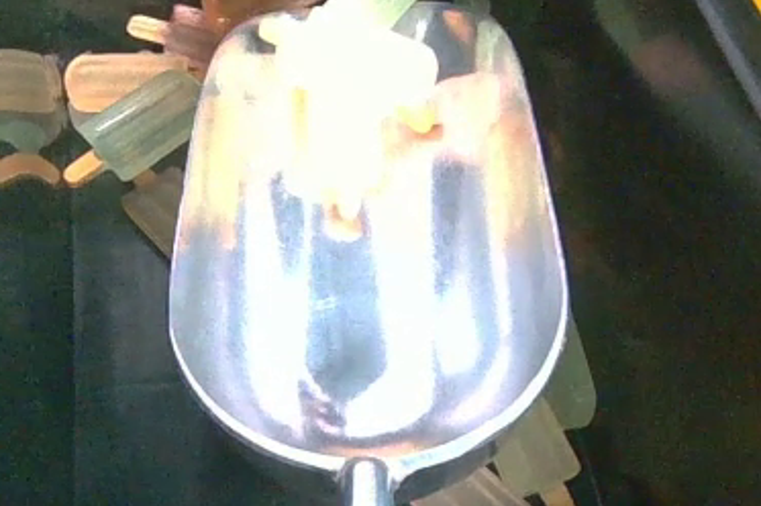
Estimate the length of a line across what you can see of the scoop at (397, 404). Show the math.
Physical size ~ 4.2 cm
Edge pixels: (222, 422), (538, 391)
Size in pixels = sqrt((538 - 222)**2 + (422 - 391)**2) = 318 px
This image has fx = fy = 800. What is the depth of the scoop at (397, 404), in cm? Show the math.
Distance = focal length * physical size / size in pixels = 800 * 4.2 / 318 = 10.6 cm
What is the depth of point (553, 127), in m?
0.168
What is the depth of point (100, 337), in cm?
16.5
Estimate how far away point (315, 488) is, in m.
0.105
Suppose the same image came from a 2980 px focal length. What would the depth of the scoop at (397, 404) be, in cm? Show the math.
Distance = focal length * physical size / size in pixels = 2980 * 4.2 / 318 = 39.4 cm
